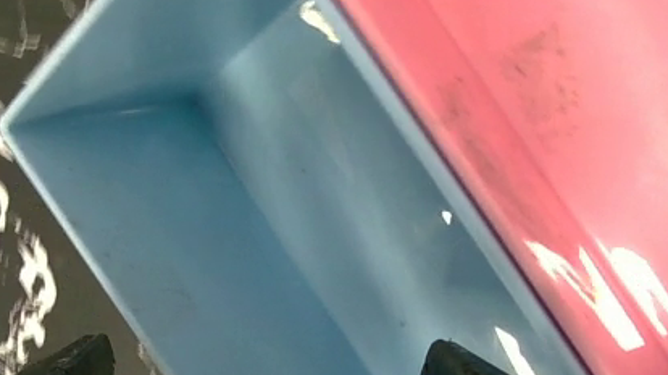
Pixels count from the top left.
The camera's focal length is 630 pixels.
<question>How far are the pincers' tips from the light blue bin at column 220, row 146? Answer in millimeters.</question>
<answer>72 mm</answer>
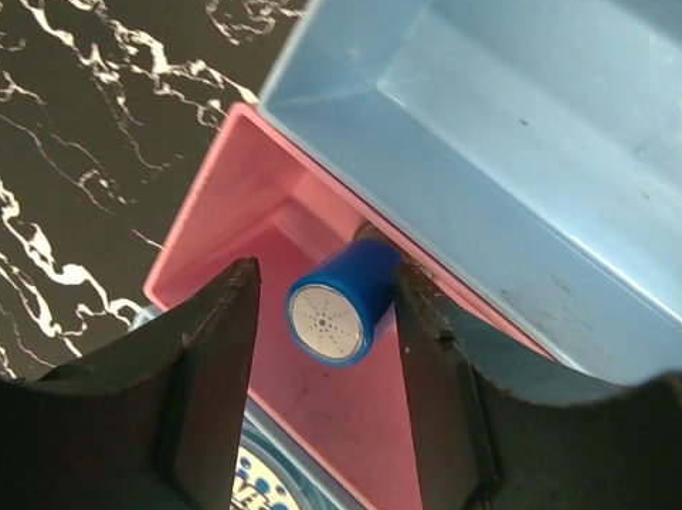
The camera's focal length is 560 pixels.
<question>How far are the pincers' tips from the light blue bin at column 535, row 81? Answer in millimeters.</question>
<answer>87 mm</answer>
